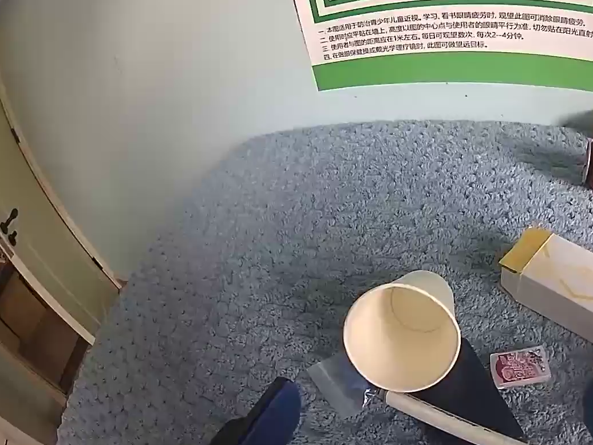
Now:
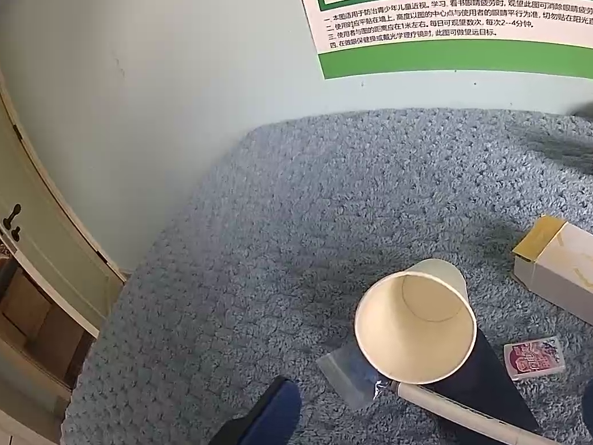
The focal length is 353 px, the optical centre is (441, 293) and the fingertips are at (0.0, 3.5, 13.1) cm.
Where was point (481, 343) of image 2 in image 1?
[466, 353]
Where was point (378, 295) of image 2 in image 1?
[366, 306]
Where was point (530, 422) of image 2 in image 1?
[515, 430]
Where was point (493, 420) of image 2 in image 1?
[478, 427]
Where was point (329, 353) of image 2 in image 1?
[320, 362]
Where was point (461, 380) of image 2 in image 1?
[447, 389]
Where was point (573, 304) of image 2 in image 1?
[558, 315]
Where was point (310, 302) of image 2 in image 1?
[302, 312]
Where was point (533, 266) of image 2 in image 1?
[519, 277]
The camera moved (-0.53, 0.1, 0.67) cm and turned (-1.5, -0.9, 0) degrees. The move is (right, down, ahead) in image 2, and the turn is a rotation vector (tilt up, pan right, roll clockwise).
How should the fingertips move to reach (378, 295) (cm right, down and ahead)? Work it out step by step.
Match in image 1: (366, 306)
Lens distortion: small
With the camera's turn undone = (366, 306) rotated by (1.5, 0.9, 0) degrees = (372, 297)
Disparity in x = 372 - 378 = -6 px, too small to triangulate
Depth ≈ 21.9 cm
Right of the camera = (x - centre x) · depth / focal length = (378 - 441) · 21.9 / 353 = -3.9 cm
Down from the camera = (y - centre y) · depth / focal length = (295 - 293) · 21.9 / 353 = 0.1 cm
From the fingertips = (right, down, depth) - fingertips = (-3.9, 0.1, 21.9) - (0.0, 3.5, 13.1) = (-3.9, -3.4, 8.8) cm
Would the fingertips close on that exact spot? no
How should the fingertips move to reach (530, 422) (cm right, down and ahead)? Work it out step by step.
Match in image 1: (515, 430)
Lens distortion: too large to triangulate
Depth ≈ 21.5 cm
Right of the camera ≈ 5.8 cm
Down from the camera ≈ 8.4 cm
From the fingertips = (right, down, depth) - fingertips = (5.8, 8.4, 21.5) - (0.0, 3.5, 13.1) = (5.8, 4.9, 8.4) cm
Would the fingertips close on that exact spot? no
